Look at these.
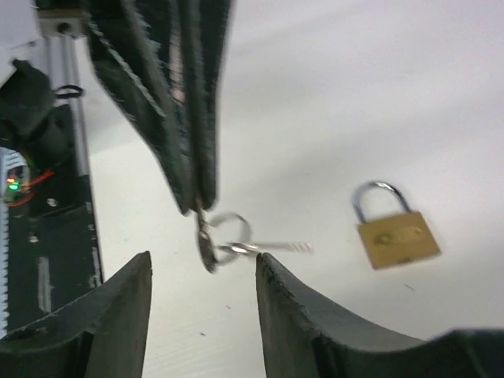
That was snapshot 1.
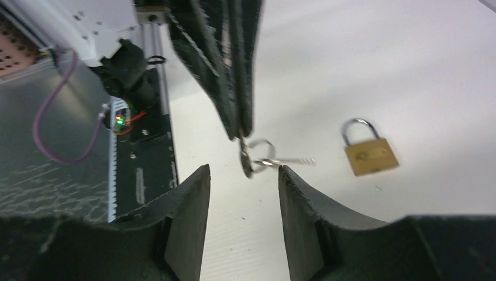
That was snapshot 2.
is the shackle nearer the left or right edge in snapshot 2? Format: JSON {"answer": "right"}
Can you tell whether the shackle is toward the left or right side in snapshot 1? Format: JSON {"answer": "right"}
